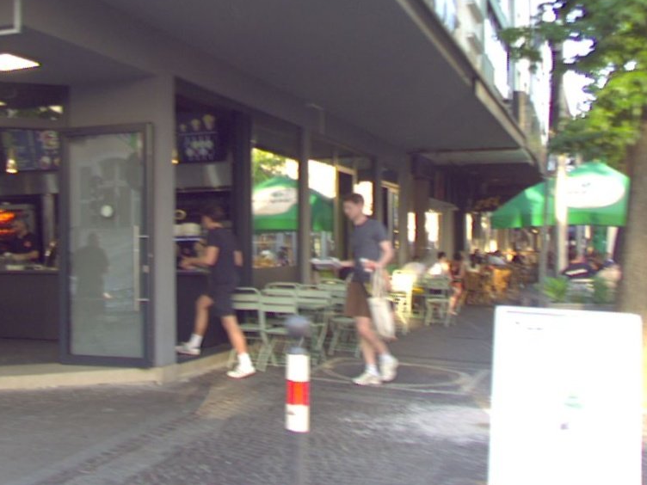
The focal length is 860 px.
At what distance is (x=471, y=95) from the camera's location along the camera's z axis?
40.1ft

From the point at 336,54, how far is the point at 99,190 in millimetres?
3070

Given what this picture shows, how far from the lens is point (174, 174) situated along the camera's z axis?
27.9ft

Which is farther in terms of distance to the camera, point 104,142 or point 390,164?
point 390,164

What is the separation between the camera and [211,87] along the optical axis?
9.36 m

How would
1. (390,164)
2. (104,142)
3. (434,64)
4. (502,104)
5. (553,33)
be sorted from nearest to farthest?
(104,142)
(553,33)
(434,64)
(502,104)
(390,164)

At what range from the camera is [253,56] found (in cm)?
958

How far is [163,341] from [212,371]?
1211mm

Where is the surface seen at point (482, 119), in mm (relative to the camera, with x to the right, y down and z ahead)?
(2579, -1972, 14649)

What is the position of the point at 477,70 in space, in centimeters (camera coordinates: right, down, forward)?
(193, -214, 1136)

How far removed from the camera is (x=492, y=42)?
9.05 metres

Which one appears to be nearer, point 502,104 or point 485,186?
point 502,104

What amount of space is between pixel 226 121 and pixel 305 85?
48.5 inches

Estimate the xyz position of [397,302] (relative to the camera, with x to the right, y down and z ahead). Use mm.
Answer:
(704, 568, 8571)

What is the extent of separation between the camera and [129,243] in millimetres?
8370

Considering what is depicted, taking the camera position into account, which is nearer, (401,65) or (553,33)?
(553,33)

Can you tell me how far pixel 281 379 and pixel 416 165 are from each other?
11.2 m

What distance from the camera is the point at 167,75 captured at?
8403 millimetres

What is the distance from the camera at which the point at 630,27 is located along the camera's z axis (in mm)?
7868

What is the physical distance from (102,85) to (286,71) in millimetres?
2681

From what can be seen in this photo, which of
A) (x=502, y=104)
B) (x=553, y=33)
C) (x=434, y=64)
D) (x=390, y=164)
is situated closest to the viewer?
(x=553, y=33)

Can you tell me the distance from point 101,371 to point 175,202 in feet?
5.85

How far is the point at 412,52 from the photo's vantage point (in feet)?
31.4
